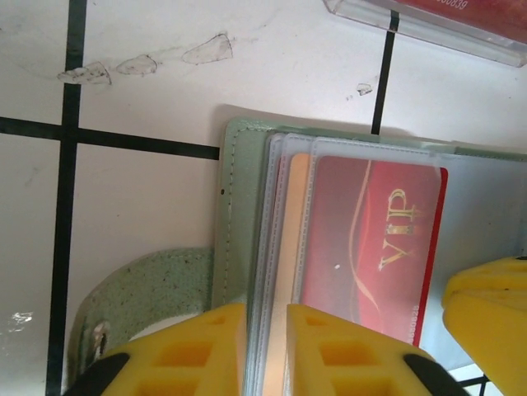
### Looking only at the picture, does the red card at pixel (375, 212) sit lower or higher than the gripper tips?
higher

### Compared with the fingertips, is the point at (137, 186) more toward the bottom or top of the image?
top

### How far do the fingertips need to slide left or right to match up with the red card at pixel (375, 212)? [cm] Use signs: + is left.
-4.0

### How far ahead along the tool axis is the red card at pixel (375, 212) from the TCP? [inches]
1.4

